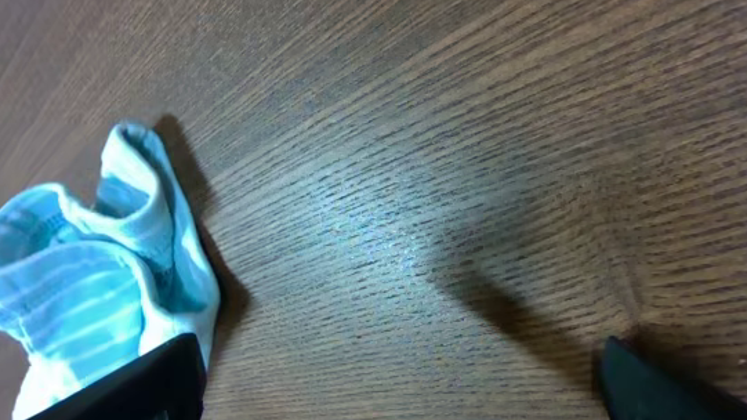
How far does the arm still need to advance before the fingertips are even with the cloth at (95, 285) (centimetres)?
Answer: 7.7cm.
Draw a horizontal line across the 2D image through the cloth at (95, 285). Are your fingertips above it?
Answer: No.
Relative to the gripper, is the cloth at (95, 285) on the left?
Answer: Yes.
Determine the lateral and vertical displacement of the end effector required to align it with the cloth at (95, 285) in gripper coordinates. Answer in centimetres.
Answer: Left 13.1cm / down 3.9cm.
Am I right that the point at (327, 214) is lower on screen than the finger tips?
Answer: No.
